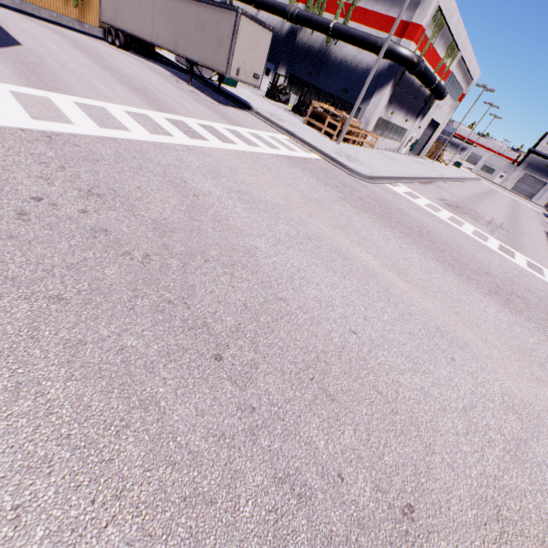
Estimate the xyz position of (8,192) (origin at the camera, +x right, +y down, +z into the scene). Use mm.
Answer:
(-4118, -1271, 4258)

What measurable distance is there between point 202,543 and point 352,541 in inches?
53.5

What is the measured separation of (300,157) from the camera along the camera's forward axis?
13.3 m

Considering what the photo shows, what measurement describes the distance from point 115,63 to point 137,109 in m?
7.23

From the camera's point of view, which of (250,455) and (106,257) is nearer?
(250,455)

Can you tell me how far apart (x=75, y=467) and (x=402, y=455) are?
11.1 ft

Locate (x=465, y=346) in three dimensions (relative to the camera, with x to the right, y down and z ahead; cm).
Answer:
(399, 151, 571)

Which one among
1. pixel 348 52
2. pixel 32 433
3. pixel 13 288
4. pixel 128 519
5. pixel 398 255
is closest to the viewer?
pixel 128 519

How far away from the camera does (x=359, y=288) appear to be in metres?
5.93

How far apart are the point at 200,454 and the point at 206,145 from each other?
929 centimetres

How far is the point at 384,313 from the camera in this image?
554 cm

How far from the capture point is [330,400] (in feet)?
11.6

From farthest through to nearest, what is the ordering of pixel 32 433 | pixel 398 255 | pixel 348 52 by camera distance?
pixel 348 52 > pixel 398 255 > pixel 32 433

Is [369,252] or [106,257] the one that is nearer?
[106,257]

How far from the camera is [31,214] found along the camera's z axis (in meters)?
4.08

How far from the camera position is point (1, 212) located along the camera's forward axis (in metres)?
3.89

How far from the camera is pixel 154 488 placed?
2271 millimetres

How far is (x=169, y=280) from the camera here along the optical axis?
4.09 meters

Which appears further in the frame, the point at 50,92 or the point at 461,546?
the point at 50,92

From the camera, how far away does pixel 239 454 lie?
2.69 meters

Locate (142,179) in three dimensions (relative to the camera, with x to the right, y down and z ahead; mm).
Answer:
(-2912, -2096, 6070)

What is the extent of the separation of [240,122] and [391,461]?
49.7 ft

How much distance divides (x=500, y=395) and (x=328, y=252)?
4.23 m
